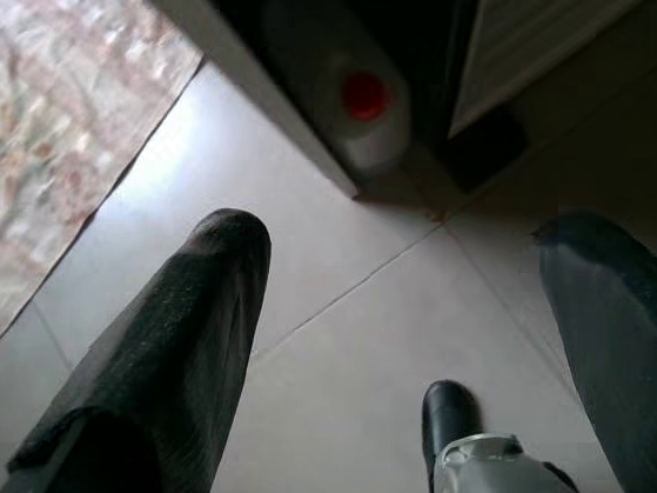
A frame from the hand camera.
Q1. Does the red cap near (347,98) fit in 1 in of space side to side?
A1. No.

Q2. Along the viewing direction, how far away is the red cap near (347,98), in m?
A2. Depth: 0.44 m.

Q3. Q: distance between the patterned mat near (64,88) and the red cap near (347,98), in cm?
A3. About 58 cm.

